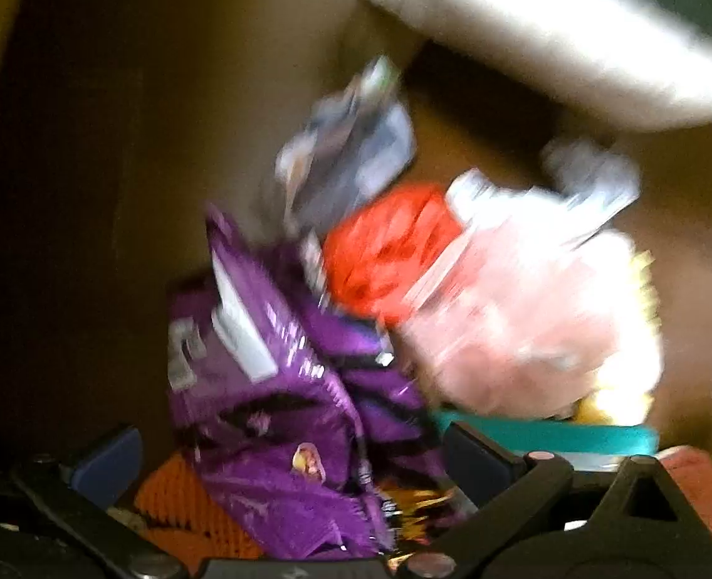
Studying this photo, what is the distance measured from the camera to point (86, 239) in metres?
0.299

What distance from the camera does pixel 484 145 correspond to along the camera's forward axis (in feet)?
0.904

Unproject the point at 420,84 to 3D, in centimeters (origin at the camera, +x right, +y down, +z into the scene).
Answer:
(4.3, -12.7, 27.2)

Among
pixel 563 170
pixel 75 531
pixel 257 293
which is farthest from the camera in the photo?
pixel 563 170

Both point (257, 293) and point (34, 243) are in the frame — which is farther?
point (34, 243)

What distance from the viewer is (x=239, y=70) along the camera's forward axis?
0.294 m

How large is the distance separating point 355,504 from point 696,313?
0.325m

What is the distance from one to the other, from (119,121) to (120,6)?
103 mm

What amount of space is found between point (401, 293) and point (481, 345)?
0.047 metres

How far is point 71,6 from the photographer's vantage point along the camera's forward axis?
281 mm

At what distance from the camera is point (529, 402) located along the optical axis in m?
0.203

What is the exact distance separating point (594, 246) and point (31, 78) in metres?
0.424

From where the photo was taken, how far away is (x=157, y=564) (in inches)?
2.12

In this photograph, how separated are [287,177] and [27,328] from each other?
0.246m

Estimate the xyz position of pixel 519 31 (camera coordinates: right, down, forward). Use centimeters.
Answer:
(6.2, -9.4, 14.6)

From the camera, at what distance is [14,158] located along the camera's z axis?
29.0 cm

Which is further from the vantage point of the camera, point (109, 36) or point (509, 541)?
point (109, 36)

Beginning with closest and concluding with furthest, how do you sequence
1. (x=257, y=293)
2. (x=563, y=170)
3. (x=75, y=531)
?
(x=75, y=531) < (x=257, y=293) < (x=563, y=170)

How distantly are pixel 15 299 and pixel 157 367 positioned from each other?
13.5 cm

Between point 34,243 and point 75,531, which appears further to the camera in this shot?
point 34,243

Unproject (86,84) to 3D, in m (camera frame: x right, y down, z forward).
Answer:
(-0.198, -0.160, 0.290)

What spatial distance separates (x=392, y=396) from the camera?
193 millimetres

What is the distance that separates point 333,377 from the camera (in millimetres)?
190
